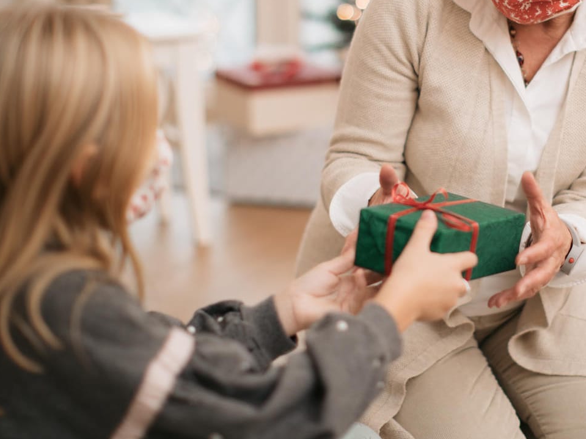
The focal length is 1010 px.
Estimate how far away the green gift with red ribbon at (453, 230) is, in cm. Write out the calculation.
Endpoints: (358, 229), (520, 239)
Actual size ≈ 19.2 cm
Size in pixels = √((520 - 358)² + (239 - 229)²) = 162 px
Distance = focal length · actual size / size in pixels = 1010 · 19.2 / 162 = 119.7 cm
